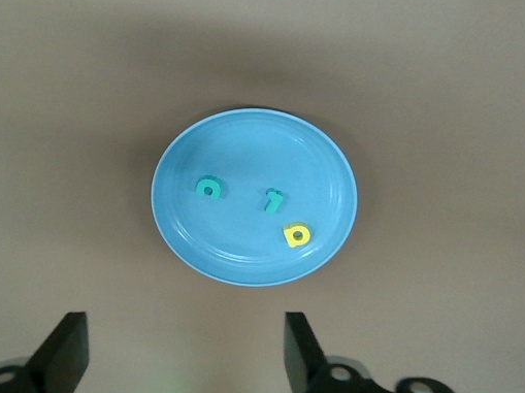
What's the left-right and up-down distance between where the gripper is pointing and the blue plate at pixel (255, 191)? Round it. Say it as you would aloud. Right by five centimetres, then up by two centimetres
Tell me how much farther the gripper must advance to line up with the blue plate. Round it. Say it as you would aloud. Twenty-four centimetres
